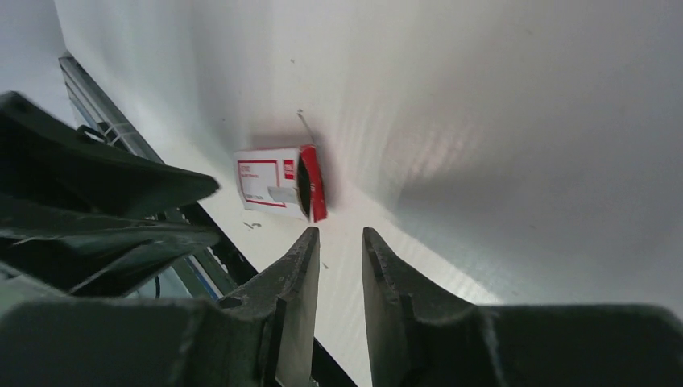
foreground pick, the spot at (x=590, y=189) vs the pack near (x=278, y=184)	spot at (x=590, y=189)
